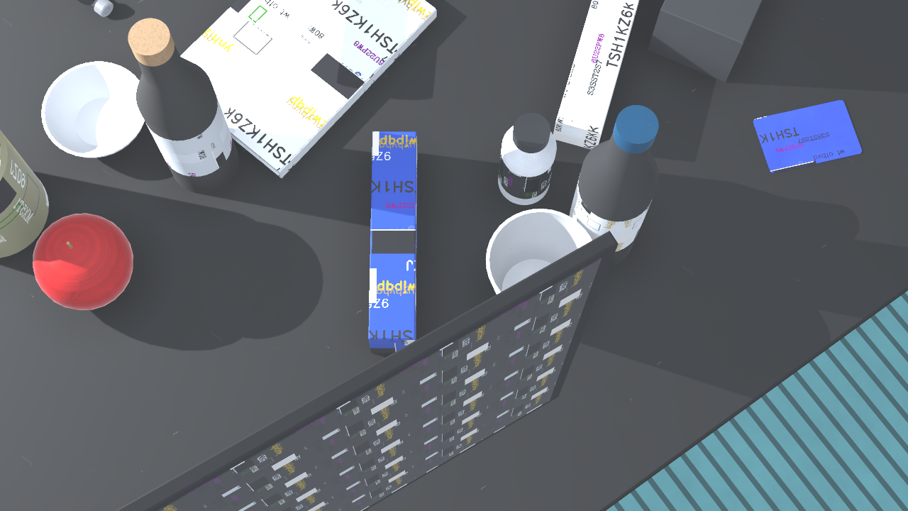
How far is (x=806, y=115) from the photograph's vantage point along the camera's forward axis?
116.3 centimetres

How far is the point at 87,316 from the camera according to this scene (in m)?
1.098

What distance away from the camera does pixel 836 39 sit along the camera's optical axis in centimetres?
118.9

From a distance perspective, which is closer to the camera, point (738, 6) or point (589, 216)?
point (589, 216)

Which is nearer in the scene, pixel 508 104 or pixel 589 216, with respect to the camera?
pixel 589 216

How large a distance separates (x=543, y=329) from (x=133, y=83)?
57.2 centimetres

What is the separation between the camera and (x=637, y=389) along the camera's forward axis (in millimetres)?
1082

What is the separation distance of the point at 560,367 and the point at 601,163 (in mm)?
182

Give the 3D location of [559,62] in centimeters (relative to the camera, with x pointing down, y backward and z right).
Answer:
(-17.6, -117.9, 9.6)

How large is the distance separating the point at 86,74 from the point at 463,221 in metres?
0.359

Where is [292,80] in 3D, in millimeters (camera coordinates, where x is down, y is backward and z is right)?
(-156, -1155, -144)

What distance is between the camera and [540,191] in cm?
111.4

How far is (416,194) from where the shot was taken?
1.124 m

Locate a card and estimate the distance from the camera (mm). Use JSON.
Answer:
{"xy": [806, 136], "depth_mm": 1157}

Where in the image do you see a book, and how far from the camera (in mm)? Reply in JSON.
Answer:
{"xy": [300, 66], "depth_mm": 1159}

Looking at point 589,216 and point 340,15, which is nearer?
point 589,216

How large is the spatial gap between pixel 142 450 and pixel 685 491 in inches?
42.28

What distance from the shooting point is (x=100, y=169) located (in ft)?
3.745

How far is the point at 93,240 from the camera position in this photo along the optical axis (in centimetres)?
104.5
